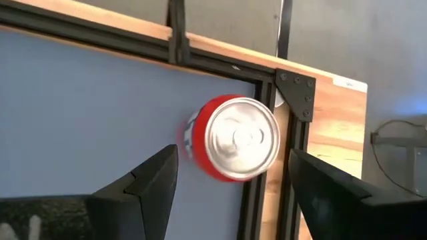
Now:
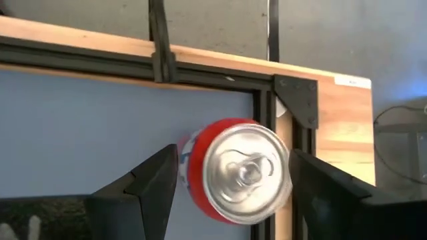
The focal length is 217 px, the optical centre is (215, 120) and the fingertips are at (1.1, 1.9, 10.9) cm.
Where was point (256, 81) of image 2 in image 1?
[260, 73]
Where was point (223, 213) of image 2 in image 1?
[221, 170]
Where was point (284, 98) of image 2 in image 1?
[283, 91]
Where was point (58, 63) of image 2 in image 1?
[82, 36]
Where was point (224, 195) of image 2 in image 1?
[222, 156]
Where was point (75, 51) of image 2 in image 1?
[98, 27]
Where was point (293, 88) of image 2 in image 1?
[293, 83]
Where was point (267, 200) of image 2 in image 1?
[258, 163]
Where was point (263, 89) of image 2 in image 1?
[265, 80]
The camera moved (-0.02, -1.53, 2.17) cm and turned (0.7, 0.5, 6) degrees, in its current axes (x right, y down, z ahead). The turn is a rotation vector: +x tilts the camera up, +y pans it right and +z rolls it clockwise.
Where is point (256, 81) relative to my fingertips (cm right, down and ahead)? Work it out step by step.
Same point in image 1: (260, 73)
Lens distortion: small
Corrected for the turn = (260, 73) rotated by (-0.7, -0.5, -6) degrees = (253, 72)
Parallax in y = 72 − 81 = -9 px, too small to triangulate
Depth ≈ 23.1 cm
Right of the camera = (x − centre x) × depth ÷ focal length = (256 − 215) × 23.1 ÷ 217 = 4.4 cm
Down from the camera = (y − centre y) × depth ÷ focal length = (81 − 120) × 23.1 ÷ 217 = -4.2 cm
From the fingertips = (right, down, depth) − fingertips = (4.4, -4.2, 23.1) − (1.1, 1.9, 10.9) = (3.3, -6.1, 12.2) cm
Between the fingers? no
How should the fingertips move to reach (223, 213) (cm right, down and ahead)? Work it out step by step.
Same point in image 1: (221, 170)
Lens distortion: small
Corrected for the turn = (221, 170) rotated by (-0.7, -0.5, -6) degrees = (224, 172)
Parallax in y = 172 − 213 = -41 px
Pixels from centre = 172 − 120 = 52 px
Depth = (focal length × move down − pixels from centre × move ahead) ÷ parallax = (217 × (-1.53) − 52 × 2.17) ÷ (-41) = (-332.01 − 112.84) ÷ (-41) = -444.85 ÷ (-41) = 10.9 cm
Right of the camera = (x − centre x) × depth ÷ focal length = (223 − 215) × 10.9 ÷ 217 = 0.4 cm
Down from the camera = (y − centre y) × depth ÷ focal length = (213 − 120) × 10.9 ÷ 217 = 4.7 cm
From the fingertips = (right, down, depth) − fingertips = (0.4, 4.7, 10.9) − (1.1, 1.9, 10.9) = (-0.7, 2.8, 0.0) cm
Between the fingers? no
